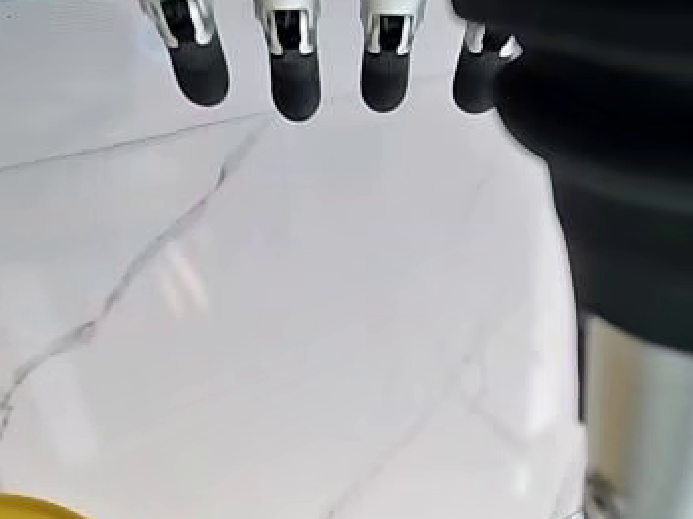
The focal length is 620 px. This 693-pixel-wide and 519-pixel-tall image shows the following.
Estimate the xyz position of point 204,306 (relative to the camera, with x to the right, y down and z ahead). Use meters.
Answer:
(-0.143, 0.045, 0.628)

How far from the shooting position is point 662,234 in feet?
0.202

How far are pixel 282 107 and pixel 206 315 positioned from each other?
480 millimetres

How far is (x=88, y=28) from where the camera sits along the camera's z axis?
1.591 feet

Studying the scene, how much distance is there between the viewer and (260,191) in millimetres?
607

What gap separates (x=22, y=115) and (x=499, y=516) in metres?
0.926

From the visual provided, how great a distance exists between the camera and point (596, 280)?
0.231ft

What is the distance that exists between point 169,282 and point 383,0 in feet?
1.640

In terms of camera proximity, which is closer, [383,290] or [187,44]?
[187,44]

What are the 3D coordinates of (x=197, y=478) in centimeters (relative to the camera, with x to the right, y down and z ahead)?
(-16.6, 24.0, 70.6)

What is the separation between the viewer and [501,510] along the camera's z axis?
3.422ft

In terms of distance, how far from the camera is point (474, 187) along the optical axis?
0.736 metres

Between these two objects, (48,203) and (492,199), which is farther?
(492,199)

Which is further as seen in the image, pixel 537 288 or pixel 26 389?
pixel 537 288

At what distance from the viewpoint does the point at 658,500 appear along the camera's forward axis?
0.262 feet

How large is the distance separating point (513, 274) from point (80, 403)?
539 mm

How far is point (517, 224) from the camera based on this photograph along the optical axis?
31.40 inches

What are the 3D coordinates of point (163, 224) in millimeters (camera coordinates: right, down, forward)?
(-169, -33, 574)

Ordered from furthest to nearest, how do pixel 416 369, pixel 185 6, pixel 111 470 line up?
1. pixel 416 369
2. pixel 111 470
3. pixel 185 6

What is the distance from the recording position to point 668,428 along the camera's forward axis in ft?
0.246

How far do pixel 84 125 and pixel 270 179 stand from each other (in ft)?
0.559

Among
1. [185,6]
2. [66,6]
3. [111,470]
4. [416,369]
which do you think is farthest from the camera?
[416,369]

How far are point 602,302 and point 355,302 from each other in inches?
25.54
